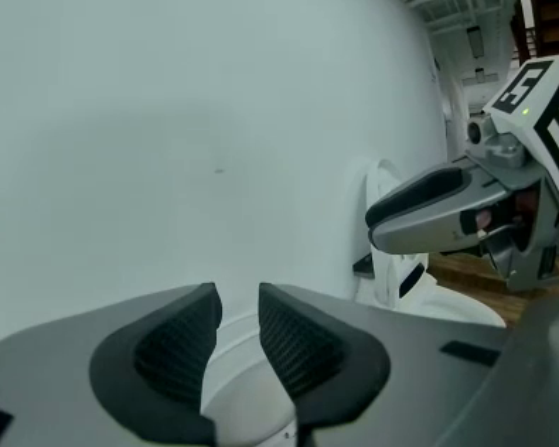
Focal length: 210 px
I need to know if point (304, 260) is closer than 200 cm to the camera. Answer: Yes.
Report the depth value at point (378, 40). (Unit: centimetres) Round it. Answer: 98 cm.
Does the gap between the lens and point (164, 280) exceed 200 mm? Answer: Yes.
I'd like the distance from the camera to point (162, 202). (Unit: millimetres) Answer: 422 mm.
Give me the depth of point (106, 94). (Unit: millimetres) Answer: 292 mm.
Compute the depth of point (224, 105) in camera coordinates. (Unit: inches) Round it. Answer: 18 in.
